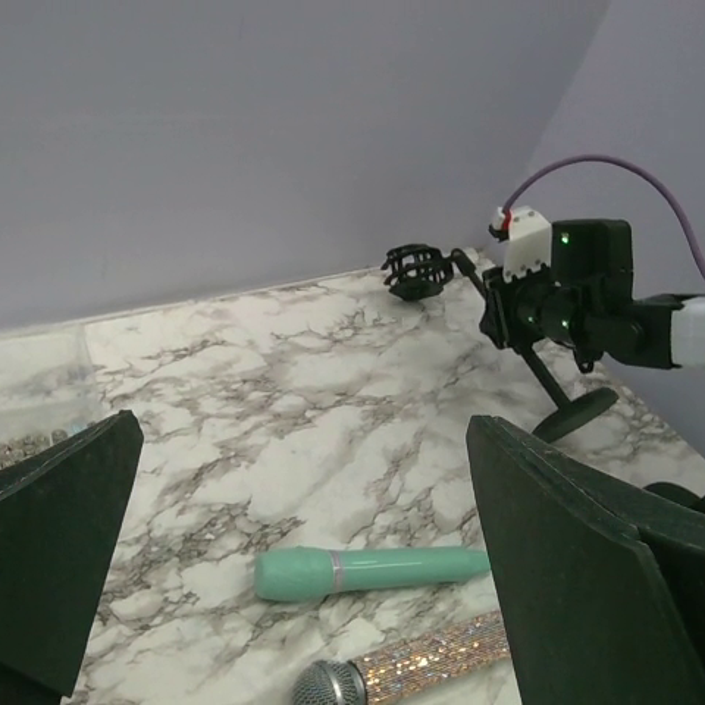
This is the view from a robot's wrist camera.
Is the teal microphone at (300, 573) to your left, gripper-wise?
Yes.
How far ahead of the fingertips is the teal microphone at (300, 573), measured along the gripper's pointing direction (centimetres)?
Still 8.9 centimetres.
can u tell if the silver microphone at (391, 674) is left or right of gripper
Right, as far as I can tell.
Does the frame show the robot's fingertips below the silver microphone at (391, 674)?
No.
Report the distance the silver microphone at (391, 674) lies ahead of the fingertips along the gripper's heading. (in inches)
Around 0.6 inches forward.
